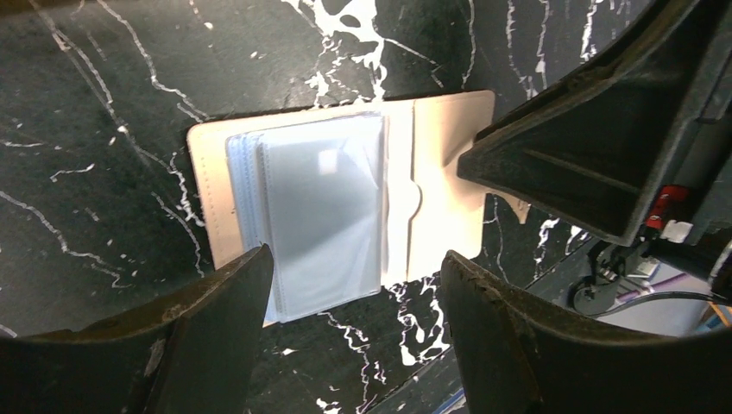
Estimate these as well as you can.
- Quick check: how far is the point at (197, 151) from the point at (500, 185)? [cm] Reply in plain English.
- The estimated distance from the point at (500, 185) to the point at (197, 151) is 14 cm.
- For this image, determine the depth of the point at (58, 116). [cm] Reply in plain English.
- From where the picture was taken, the point at (58, 116) is about 12 cm away.
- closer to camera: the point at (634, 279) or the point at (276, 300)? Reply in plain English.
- Depth-wise, of the point at (634, 279) and the point at (276, 300), the nearer is the point at (276, 300).
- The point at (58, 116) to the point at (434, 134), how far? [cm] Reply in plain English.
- The distance from the point at (58, 116) to the point at (434, 134) is 16 cm.
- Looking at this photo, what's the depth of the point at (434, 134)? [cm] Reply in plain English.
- The z-distance from the camera to the point at (434, 134) is 19 cm.
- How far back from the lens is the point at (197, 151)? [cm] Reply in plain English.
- The point at (197, 151) appears at a camera distance of 14 cm.
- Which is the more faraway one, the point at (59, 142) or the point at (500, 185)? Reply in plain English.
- Comparing the point at (500, 185) and the point at (59, 142), the more distant object is the point at (500, 185).
